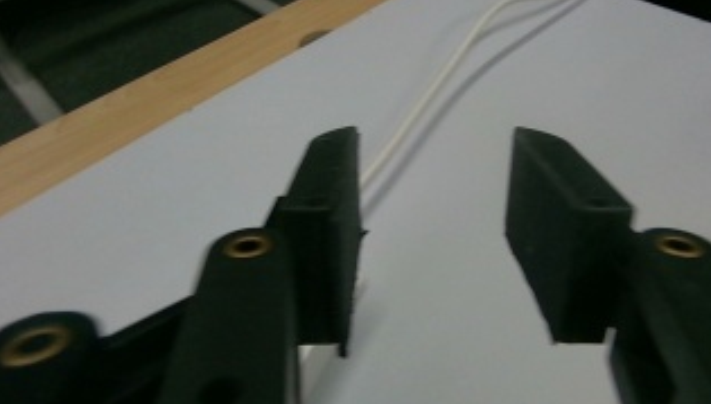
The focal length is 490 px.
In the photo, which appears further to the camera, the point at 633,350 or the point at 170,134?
the point at 170,134

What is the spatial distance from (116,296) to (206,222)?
0.214 ft

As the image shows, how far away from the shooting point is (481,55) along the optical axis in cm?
42.1

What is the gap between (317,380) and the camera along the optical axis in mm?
251

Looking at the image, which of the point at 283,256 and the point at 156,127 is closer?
the point at 283,256

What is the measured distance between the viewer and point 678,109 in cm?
35.8

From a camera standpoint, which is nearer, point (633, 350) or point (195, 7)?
point (633, 350)

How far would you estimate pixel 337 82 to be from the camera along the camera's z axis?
0.406 m

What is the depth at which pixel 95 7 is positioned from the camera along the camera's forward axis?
72.43 inches

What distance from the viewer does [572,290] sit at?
0.079 metres

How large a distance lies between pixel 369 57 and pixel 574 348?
0.289m

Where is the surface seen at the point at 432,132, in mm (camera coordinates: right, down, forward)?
(58, -53, 363)

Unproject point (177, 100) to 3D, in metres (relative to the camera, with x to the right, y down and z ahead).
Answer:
(-0.151, -0.087, 0.428)

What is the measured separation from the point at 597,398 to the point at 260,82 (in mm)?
332

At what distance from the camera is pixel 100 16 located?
70.68 inches

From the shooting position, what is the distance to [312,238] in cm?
8.1

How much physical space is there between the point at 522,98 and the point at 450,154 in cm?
8.9

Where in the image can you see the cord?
(429, 98)
